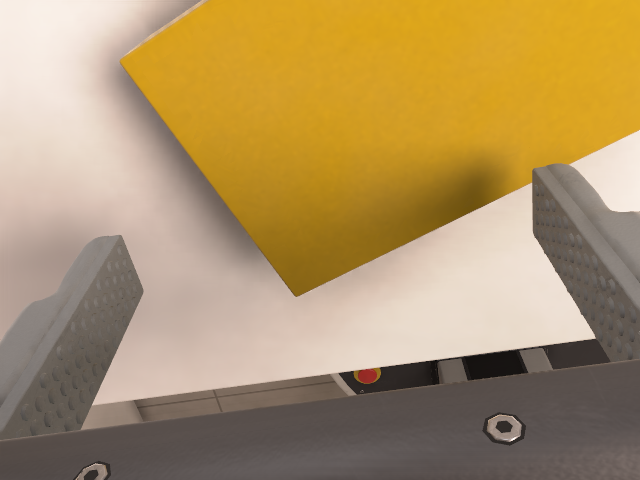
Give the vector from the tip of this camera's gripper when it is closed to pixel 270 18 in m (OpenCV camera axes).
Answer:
(-0.014, -0.055, -0.011)

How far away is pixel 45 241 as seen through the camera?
22.5 centimetres

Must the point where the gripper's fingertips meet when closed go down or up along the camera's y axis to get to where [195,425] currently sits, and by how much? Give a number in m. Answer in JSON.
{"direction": "down", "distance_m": 0.026}

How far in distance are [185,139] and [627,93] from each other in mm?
123

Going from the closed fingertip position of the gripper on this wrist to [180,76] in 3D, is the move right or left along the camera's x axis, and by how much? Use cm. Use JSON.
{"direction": "left", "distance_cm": 3.9}

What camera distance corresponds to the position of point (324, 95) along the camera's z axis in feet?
0.536

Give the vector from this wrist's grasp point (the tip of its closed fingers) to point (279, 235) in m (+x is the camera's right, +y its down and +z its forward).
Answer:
(-0.014, 0.001, 0.021)

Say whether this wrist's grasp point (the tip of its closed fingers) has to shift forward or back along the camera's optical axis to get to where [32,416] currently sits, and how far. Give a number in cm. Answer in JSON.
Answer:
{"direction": "back", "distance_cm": 5.1}

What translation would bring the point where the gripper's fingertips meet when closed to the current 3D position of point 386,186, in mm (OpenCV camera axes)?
(18, -14, 12)

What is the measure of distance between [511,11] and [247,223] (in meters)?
0.094

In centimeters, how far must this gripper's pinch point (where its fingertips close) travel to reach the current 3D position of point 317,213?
1.8

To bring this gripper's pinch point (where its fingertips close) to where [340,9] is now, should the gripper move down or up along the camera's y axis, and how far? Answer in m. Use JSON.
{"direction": "up", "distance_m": 0.057}

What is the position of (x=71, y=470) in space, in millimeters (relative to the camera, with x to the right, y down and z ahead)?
(-32, 29, 76)

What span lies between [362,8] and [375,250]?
7.2 centimetres

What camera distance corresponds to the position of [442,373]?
98.1cm

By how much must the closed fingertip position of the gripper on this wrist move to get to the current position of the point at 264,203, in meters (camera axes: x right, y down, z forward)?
(-0.018, -0.009, 0.015)

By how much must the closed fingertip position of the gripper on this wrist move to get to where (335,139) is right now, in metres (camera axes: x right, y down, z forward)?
(0.003, -0.027, 0.005)

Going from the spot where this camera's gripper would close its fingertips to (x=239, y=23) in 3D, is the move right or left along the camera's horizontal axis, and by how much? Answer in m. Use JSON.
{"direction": "left", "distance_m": 0.022}

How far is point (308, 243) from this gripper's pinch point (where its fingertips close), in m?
0.023

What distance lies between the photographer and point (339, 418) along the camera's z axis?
0.075m
